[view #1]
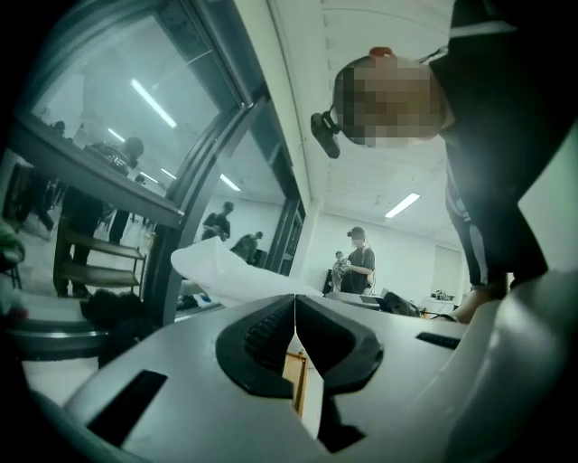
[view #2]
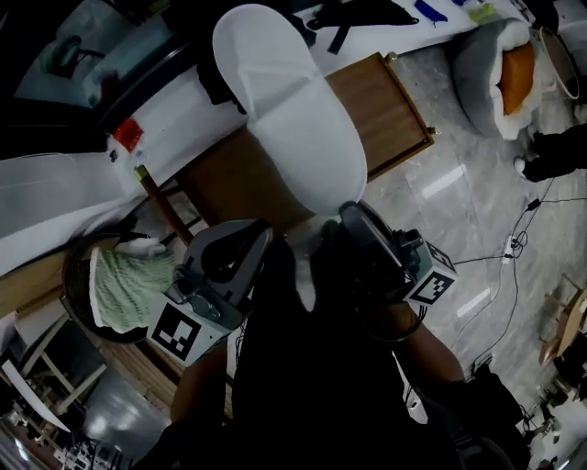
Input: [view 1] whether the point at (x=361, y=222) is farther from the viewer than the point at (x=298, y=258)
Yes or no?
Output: Yes
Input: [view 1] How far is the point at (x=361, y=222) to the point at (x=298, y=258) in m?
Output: Estimated: 2.32 m.
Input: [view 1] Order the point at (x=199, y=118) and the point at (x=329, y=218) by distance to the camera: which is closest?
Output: That would be the point at (x=199, y=118).
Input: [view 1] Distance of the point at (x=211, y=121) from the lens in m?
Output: Approximately 0.56 m.
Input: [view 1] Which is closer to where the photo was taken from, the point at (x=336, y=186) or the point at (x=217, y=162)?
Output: I'd say the point at (x=217, y=162).
